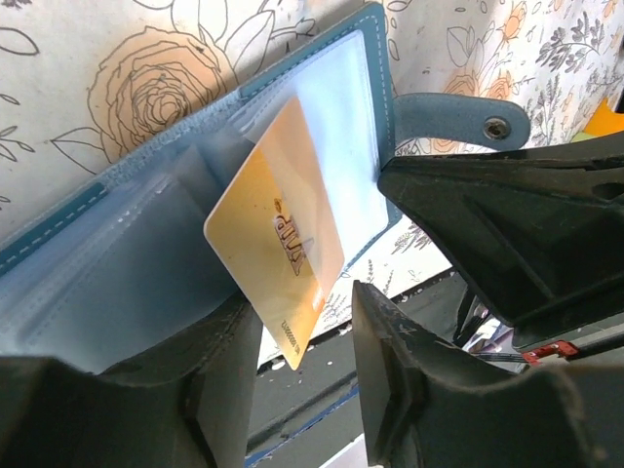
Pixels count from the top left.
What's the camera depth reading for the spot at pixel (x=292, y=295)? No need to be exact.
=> 0.14 m
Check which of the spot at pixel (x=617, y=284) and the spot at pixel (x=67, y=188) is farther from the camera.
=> the spot at pixel (x=617, y=284)
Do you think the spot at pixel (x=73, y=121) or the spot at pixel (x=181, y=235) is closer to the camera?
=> the spot at pixel (x=73, y=121)
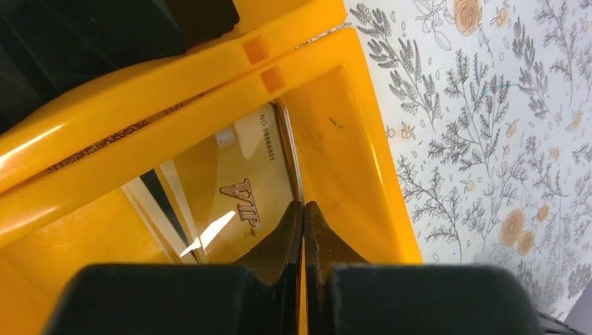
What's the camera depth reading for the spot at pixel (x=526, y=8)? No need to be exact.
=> 0.26 m
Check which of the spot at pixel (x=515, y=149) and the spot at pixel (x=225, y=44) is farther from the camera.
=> the spot at pixel (x=515, y=149)
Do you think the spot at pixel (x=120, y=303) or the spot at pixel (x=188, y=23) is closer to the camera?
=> the spot at pixel (x=120, y=303)
